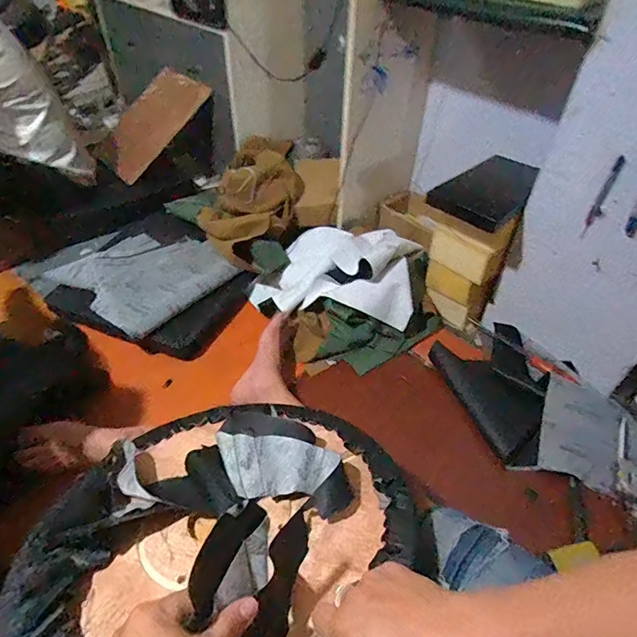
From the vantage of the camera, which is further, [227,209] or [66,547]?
[227,209]

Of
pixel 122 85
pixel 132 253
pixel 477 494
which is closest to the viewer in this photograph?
pixel 477 494

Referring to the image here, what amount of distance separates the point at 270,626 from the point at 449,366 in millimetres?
651

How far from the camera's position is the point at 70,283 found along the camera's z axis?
1078 millimetres

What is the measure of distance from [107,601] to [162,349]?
0.60 metres

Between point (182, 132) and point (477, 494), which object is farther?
point (182, 132)

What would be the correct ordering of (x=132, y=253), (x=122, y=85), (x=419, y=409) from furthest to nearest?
(x=122, y=85), (x=132, y=253), (x=419, y=409)

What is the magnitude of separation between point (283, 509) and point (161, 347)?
1.878ft

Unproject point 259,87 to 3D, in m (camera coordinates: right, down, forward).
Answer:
(-0.187, -0.738, 1.400)

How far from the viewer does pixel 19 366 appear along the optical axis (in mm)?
727

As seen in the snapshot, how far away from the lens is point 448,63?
93.5 centimetres

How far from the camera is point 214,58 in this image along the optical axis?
128.8 cm

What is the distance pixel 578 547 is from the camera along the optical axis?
671 millimetres

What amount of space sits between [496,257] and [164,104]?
1151 mm

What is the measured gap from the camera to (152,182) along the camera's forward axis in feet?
4.86

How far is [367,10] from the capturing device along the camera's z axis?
3.142ft

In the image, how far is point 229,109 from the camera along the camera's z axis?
54.56 inches

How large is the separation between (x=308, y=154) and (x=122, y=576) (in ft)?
4.38

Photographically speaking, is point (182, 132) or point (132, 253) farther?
point (182, 132)

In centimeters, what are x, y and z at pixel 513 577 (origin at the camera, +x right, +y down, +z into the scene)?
(22.1, 29.5, 49.9)

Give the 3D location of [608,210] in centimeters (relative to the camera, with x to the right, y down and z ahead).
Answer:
(50.0, -18.6, 75.6)

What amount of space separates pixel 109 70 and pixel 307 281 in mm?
1435

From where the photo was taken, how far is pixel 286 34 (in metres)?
1.36
